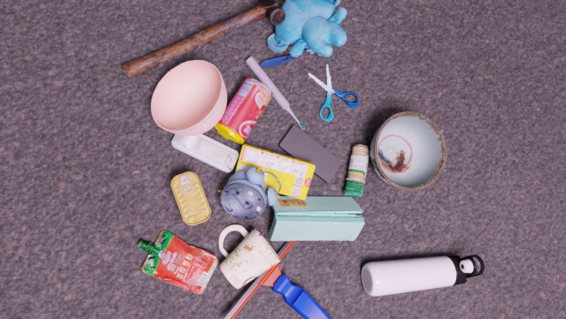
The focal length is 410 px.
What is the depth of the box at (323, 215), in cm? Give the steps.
Edges: (272, 219), (364, 218)
True span across the view ≈ 18.7 cm
Apparent span = sqrt((364 - 272)^2 + (219 - 218)^2) = 92 px
Distance = focal length * true span / apparent span = 410 * 18.7 / 92 = 83.3 cm
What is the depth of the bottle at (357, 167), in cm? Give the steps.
Edges: (362, 144), (352, 196)
True span across the view ≈ 11.4 cm
Apparent span = sqrt((362 - 352)^2 + (196 - 144)^2) = 53 px
Distance = focal length * true span / apparent span = 410 * 11.4 / 53 = 88.2 cm
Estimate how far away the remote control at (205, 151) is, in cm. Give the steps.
Edges: (174, 134), (236, 164)
True span across the view ≈ 13.6 cm
Apparent span = sqrt((236 - 174)^2 + (164 - 134)^2) = 69 px
Distance = focal length * true span / apparent span = 410 * 13.6 / 69 = 80.8 cm
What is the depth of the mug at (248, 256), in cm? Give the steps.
Edges: (224, 227), (258, 276)
True span across the view ≈ 11.5 cm
Apparent span = sqrt((258 - 224)^2 + (276 - 227)^2) = 60 px
Distance = focal length * true span / apparent span = 410 * 11.5 / 60 = 78.6 cm
